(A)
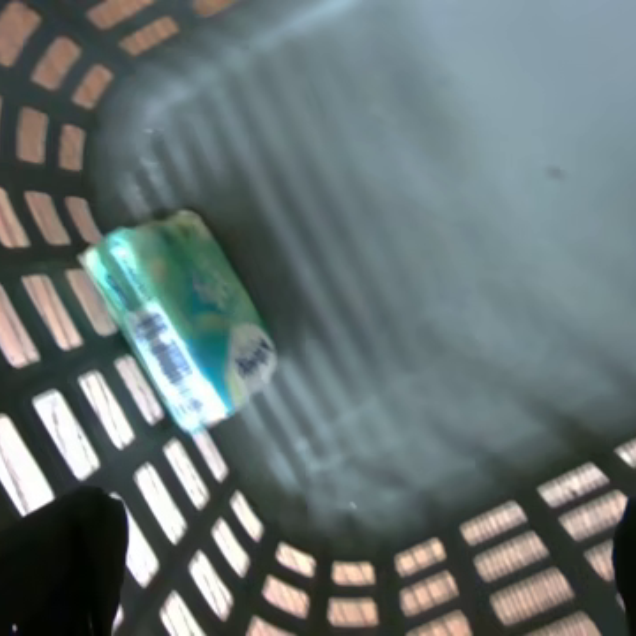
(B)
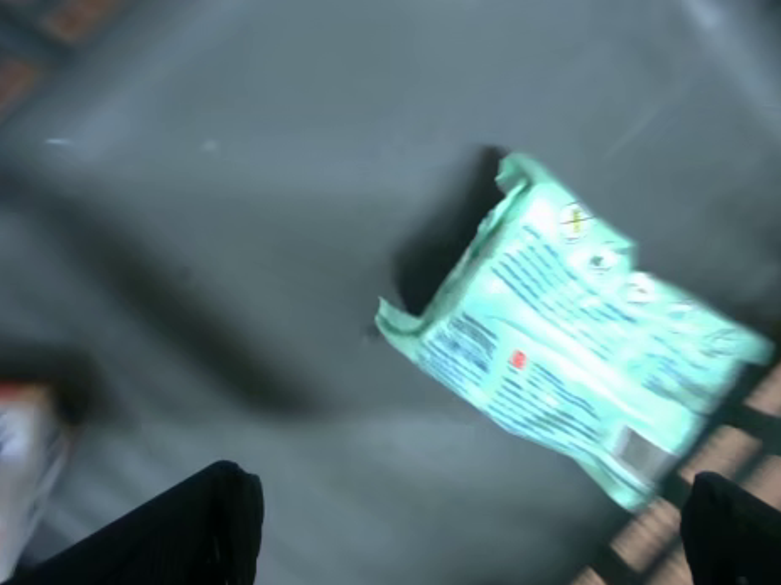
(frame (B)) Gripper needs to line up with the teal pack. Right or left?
Right

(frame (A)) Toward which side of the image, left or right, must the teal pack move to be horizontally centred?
Right

